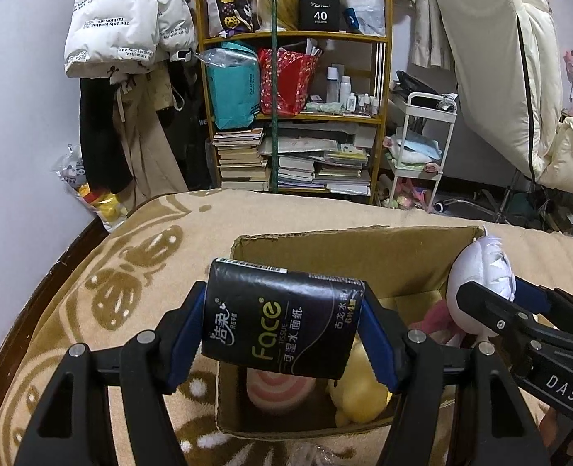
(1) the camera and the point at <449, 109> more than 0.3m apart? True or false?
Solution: True
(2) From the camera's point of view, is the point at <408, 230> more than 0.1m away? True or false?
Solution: True
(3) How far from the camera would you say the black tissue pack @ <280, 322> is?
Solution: 0.097m
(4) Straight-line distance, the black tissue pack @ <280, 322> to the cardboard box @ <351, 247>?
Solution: 0.130m
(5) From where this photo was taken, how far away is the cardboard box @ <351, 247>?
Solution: 0.211m
